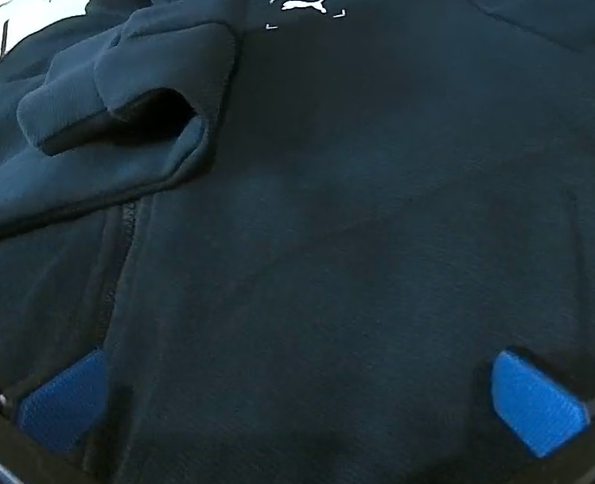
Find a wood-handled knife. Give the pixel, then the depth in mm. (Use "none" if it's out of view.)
none
